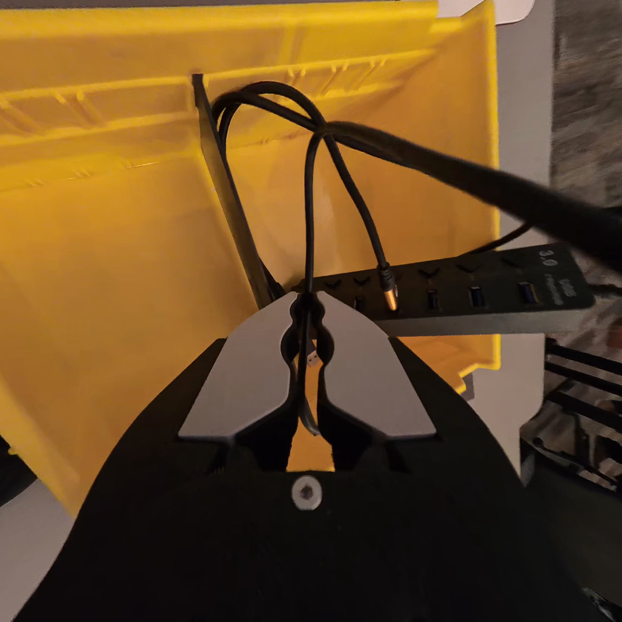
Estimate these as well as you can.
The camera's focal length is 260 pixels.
Pixel column 544, row 273 is at a depth of 14 cm.
Looking through the camera, pixel column 166, row 96 is about 11 cm away.
As for pixel column 261, row 28 and pixel column 387, row 93, the farther away is pixel column 387, row 93.
Pixel column 387, row 93 lies at a distance from pixel column 544, row 273 of about 15 cm.
The vector from pixel column 258, row 398 to pixel column 261, row 28 has a length of 13 cm.
Looking at pixel column 73, row 282 and pixel column 576, row 128, the one further back is pixel column 576, row 128.
The distance from the camera to pixel column 258, row 398 is 7 cm.
The distance of pixel column 166, row 96 from pixel column 576, row 128 is about 215 cm.
